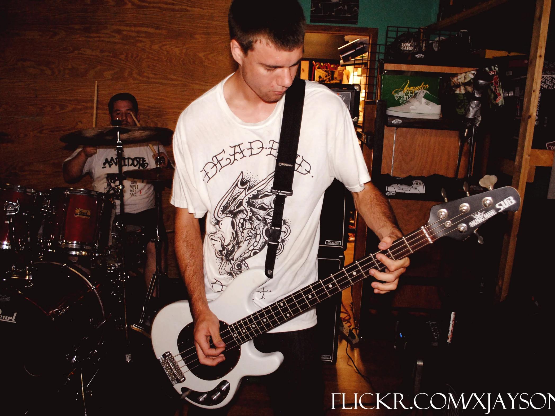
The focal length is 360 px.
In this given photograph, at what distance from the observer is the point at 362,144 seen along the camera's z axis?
3.32 metres

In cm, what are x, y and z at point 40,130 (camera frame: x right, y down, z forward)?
(-246, -81, 371)

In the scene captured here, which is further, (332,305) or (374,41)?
(374,41)

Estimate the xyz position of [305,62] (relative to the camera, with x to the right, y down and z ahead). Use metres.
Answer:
(0.57, -3.01, 7.39)

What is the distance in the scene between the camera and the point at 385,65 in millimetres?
2869

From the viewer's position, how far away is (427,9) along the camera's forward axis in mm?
4250

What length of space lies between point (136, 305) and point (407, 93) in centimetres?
296

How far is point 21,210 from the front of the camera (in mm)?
2326

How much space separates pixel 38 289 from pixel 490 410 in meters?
2.54

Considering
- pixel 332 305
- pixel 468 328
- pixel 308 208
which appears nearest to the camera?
pixel 308 208

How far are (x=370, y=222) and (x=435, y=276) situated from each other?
1825mm

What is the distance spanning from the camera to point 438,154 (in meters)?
2.85

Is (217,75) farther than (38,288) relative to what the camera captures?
Yes

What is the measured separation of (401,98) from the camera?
2830 mm

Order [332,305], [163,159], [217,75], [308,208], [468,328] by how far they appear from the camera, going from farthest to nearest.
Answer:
[217,75] > [163,159] > [332,305] > [468,328] > [308,208]

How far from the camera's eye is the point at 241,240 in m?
1.41

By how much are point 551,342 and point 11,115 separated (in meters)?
4.73

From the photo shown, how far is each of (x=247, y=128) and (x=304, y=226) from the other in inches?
17.3

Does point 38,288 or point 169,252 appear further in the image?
point 169,252

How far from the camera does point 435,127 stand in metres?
2.62

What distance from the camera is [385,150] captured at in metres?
2.87

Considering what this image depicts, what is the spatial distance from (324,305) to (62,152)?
3158 mm

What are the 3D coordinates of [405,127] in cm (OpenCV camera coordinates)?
(97, -61, 271)
